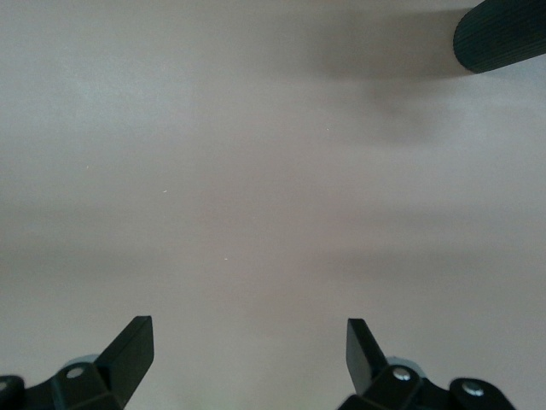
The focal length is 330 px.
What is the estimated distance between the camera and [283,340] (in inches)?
23.78

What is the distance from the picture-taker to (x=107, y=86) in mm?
514

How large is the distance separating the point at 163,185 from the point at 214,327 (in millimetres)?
270

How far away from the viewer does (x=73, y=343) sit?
0.603 meters

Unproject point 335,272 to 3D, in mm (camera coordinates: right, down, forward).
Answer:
(106, 115, 578)

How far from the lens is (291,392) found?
62.6 centimetres

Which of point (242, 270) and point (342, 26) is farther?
point (242, 270)

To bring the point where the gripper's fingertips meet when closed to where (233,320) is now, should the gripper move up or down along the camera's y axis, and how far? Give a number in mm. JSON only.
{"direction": "down", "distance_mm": 147}

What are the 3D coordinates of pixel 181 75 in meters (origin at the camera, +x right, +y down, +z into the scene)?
(-0.146, -0.204, 0.512)

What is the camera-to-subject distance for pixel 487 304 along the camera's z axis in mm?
593

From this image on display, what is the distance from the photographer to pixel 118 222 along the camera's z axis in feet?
1.831

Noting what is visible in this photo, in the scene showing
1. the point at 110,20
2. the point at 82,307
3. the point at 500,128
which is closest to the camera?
the point at 110,20

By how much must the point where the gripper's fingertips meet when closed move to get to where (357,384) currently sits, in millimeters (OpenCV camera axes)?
(43, 11, -34)

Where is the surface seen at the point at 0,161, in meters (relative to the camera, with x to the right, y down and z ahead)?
(-0.450, -0.074, 0.536)

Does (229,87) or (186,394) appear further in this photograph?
(186,394)

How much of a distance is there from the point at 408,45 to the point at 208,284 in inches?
20.05

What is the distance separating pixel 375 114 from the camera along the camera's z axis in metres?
0.526

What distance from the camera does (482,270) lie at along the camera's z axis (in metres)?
0.580

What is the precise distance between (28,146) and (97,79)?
0.161 m

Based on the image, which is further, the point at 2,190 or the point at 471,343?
the point at 471,343

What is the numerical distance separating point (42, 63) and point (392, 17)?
0.543 m

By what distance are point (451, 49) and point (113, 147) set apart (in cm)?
55.7

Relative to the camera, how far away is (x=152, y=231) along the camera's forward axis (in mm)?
561

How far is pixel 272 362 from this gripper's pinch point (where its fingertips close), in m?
0.506

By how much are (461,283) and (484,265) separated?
0.049m

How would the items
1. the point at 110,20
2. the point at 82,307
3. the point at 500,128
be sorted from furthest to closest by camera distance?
the point at 82,307, the point at 500,128, the point at 110,20

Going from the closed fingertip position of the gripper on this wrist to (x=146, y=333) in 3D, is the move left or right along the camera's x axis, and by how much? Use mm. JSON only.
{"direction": "left", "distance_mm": 46}
